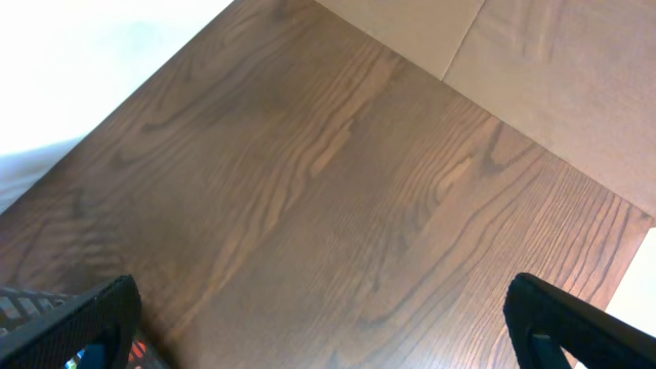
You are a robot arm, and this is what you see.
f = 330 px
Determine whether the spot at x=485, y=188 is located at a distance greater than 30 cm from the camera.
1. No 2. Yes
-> 2.
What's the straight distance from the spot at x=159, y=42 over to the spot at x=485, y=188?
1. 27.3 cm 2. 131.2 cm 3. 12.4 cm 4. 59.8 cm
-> 4.
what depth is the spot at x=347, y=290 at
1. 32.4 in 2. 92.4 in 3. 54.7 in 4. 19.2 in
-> 4.
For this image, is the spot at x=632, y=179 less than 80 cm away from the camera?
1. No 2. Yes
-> 2.
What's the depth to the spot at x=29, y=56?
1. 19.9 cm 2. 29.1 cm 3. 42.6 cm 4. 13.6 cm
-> 3.
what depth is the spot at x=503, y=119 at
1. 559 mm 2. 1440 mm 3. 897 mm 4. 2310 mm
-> 1.
